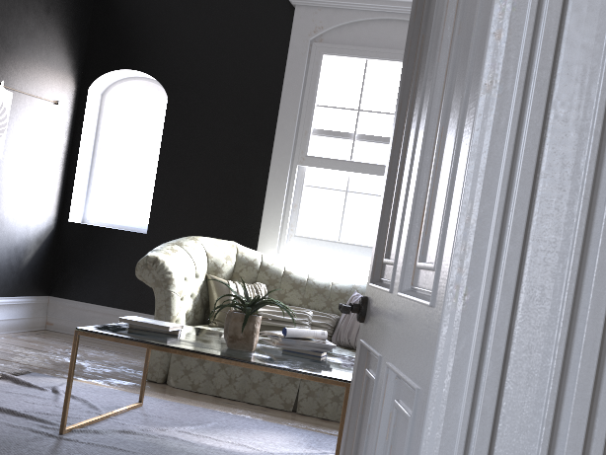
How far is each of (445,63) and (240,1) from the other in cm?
646

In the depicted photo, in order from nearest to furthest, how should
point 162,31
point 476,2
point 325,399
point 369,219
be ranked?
1. point 476,2
2. point 325,399
3. point 369,219
4. point 162,31

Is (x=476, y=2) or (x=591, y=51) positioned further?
(x=476, y=2)

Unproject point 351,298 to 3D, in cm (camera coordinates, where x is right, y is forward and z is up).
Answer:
(39, 701, -57)

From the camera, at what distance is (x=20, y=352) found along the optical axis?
266 inches

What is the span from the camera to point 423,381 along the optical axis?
1638mm

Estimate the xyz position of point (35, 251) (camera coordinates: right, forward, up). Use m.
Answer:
(-2.51, 8.05, -0.22)

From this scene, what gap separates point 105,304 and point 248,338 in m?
4.04

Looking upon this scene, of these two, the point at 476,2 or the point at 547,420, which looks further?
the point at 476,2

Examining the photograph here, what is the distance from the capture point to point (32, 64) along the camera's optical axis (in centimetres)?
757

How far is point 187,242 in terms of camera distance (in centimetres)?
701

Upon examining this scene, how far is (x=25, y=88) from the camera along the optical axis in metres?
7.50

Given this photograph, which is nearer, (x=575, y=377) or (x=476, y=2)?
(x=575, y=377)

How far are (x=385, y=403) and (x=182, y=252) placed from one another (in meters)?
4.95

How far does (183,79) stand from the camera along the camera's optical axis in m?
8.28

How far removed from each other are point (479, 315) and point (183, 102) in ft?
25.0

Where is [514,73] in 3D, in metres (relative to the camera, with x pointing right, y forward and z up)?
(0.20, 0.86, 0.15)

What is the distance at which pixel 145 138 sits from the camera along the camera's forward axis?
8.68m

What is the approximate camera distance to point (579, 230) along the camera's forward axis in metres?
0.82

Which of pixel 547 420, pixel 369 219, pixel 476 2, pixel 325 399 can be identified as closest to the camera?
pixel 547 420

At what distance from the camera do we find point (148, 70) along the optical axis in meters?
8.36

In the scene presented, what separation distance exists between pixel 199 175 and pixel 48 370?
104 inches

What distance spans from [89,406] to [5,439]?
1.07m
